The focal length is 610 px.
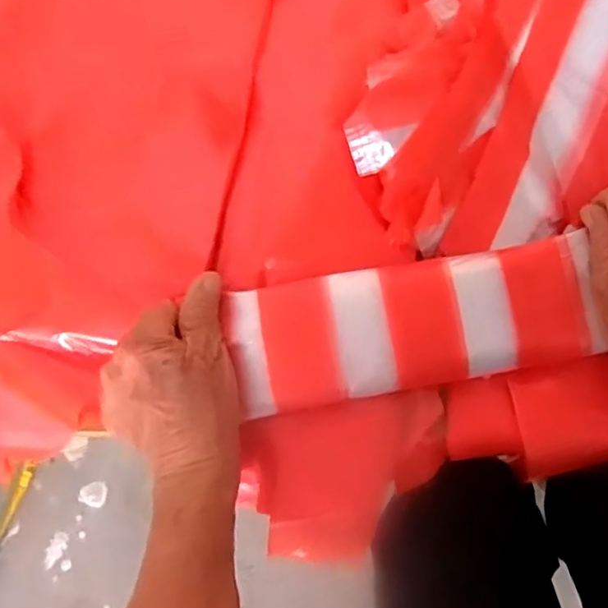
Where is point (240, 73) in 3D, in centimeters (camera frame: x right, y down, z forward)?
(-4.1, -16.8, 47.0)

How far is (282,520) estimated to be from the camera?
1.230 ft

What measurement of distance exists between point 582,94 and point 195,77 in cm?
27.6

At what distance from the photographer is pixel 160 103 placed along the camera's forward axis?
0.47 m

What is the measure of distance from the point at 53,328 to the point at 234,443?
147mm

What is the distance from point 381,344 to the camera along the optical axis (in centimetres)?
37.0

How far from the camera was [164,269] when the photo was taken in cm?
42.8

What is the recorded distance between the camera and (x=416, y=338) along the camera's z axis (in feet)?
1.21

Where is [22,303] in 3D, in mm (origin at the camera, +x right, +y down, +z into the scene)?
(-173, 1, 431)

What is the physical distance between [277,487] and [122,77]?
0.32 metres

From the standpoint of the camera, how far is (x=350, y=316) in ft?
1.23

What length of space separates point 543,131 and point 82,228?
31.8 centimetres

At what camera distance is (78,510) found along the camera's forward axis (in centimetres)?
85.9

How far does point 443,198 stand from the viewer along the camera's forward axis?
15.87 inches

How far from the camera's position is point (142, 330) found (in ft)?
1.20

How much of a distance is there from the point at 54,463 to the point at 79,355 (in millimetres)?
526

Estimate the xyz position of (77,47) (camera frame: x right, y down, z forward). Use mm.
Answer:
(-159, -188, 497)
